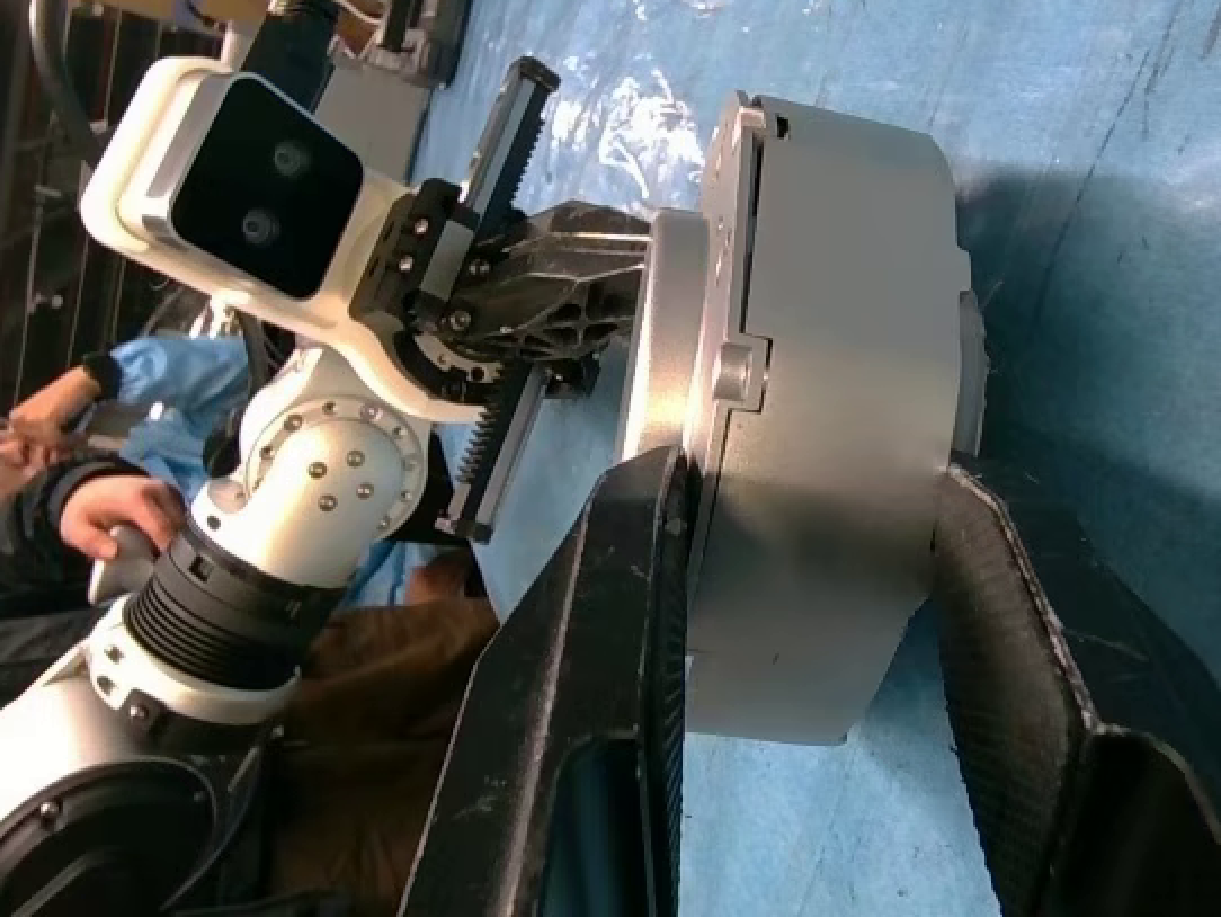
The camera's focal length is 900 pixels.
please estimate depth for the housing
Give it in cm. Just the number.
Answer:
9.0
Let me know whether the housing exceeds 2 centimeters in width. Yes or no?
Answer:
yes
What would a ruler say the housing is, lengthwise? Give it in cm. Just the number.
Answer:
7.7
